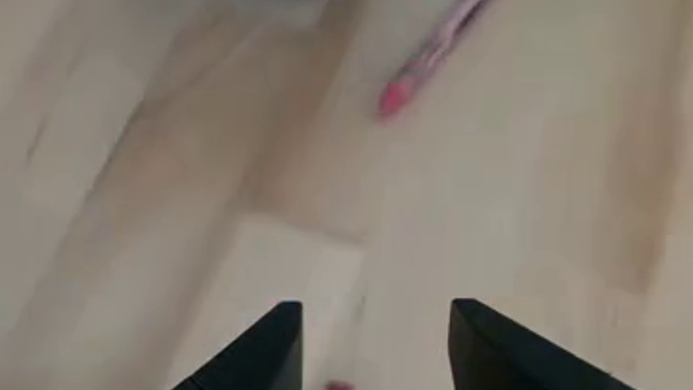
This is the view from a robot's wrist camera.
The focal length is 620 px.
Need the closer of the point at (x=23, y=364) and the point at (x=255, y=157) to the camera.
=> Of the point at (x=23, y=364) and the point at (x=255, y=157), the lower depth value goes to the point at (x=23, y=364).
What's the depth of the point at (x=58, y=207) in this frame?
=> Seen from the camera, the point at (x=58, y=207) lies at a depth of 7.9 inches.
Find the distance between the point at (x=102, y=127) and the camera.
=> The distance between the lens and the point at (x=102, y=127) is 8.5 inches.
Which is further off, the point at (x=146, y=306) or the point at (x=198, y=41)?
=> Measured from the camera, the farther of the point at (x=146, y=306) and the point at (x=198, y=41) is the point at (x=198, y=41).
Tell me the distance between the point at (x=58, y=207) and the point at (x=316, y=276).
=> A straight line from the point at (x=58, y=207) to the point at (x=316, y=276) would be 3.5 inches long.
